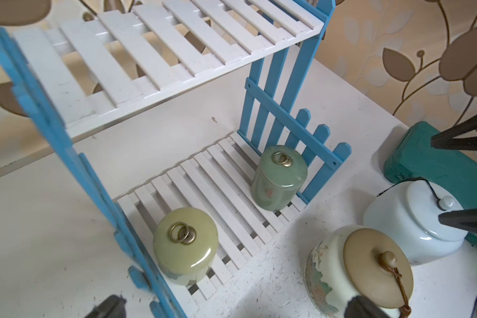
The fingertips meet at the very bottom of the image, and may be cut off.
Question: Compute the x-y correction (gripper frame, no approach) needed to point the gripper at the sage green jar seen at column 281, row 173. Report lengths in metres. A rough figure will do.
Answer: 0.07m to the right, 0.07m down

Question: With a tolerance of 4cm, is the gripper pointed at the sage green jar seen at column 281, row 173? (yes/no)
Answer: no

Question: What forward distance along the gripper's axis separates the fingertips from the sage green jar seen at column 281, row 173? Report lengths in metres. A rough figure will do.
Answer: approx. 0.25m

